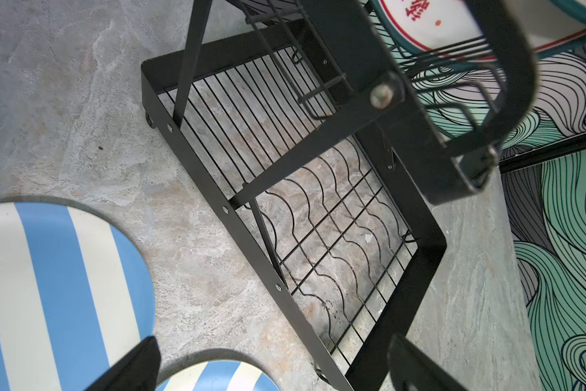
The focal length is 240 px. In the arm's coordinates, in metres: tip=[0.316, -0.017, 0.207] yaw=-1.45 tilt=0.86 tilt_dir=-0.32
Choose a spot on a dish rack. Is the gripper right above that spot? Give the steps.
Dish rack: pixel (249, 116)
Going straight down, the gripper lands at: (196, 303)
Gap right in the picture ≈ 0.051 m
Gap up in the picture ≈ 0.233 m
Picture right, in the arm's axes = (cos(yaw), sin(yaw)) = (cos(-1.45), sin(-1.45)) = (0.121, -0.993)
Picture up, in the arm's axes = (-sin(yaw), cos(yaw)) = (0.993, 0.121)
Move = gap right × picture right + gap up × picture up = 0.051 × (0.121, -0.993) + 0.233 × (0.993, 0.121) = (0.238, -0.022) m
Goal = tip + move = (0.316, -0.017) + (0.238, -0.022) = (0.554, -0.039) m
Distance to move = √(0.238² + (-0.022)²) = 0.239 m
Lined up (within 0.02 m)? 0.239 ≥ 0.02, so no
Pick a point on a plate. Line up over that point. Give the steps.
Plate: pixel (223, 386)
Going straight down, the gripper lands at: (196, 303)
Gap right in the picture ≈ 0.036 m
Gap up in the picture ≈ -0.081 m
Picture right, in the arm's axes = (cos(yaw), sin(yaw)) = (cos(-1.45), sin(-1.45)) = (0.121, -0.993)
Picture up, in the arm's axes = (-sin(yaw), cos(yaw)) = (0.993, 0.121)
Move = gap right × picture right + gap up × picture up = 0.036 × (0.121, -0.993) + (-0.081) × (0.993, 0.121) = (-0.076, -0.046) m
Goal = tip + move = (0.316, -0.017) + (-0.076, -0.046) = (0.240, -0.063) m
Distance to move = √((-0.076)² + (-0.046)²) = 0.089 m
Lined up before the move (within 0.02 m)? 0.089 ≥ 0.02, so no
